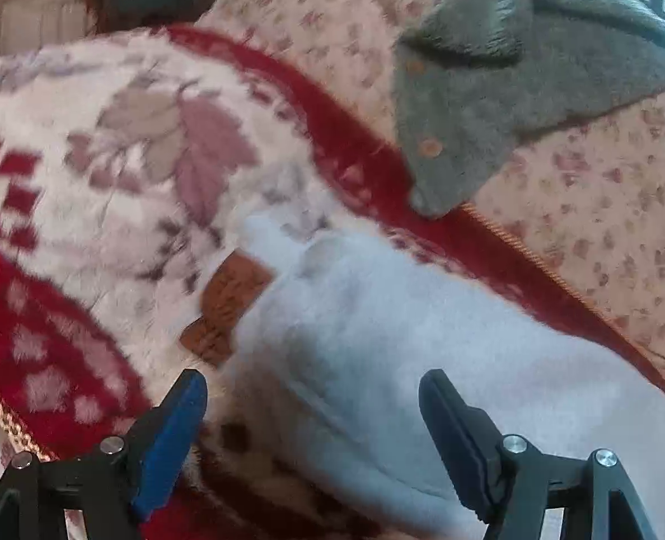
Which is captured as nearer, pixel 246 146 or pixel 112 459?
pixel 112 459

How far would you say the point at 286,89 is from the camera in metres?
0.395

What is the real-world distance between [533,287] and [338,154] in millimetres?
327

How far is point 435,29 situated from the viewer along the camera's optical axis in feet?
1.231

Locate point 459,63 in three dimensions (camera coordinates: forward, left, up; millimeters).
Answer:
(405, -185, 296)

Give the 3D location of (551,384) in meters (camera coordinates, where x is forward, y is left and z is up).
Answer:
(0.200, -0.158, -0.079)

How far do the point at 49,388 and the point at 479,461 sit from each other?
208 millimetres

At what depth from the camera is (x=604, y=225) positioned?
41.0cm

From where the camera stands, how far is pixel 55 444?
0.407ft

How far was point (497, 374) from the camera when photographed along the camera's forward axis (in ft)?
0.633

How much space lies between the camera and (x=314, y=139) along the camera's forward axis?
0.407 meters

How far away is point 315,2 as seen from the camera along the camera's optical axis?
0.448 meters

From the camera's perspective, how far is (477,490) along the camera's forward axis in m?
0.064

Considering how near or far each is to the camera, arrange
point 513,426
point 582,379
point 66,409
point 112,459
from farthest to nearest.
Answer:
point 582,379
point 513,426
point 66,409
point 112,459

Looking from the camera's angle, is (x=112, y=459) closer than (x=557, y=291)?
Yes

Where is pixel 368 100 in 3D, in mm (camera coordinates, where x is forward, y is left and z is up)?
(449, -54, 243)

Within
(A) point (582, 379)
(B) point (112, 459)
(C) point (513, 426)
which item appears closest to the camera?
(B) point (112, 459)

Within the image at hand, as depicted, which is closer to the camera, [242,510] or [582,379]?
[242,510]

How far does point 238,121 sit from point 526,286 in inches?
16.61

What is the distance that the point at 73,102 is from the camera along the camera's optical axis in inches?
7.89

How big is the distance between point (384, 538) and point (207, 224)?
253 millimetres

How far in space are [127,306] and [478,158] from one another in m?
0.428

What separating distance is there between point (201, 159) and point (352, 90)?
0.952ft
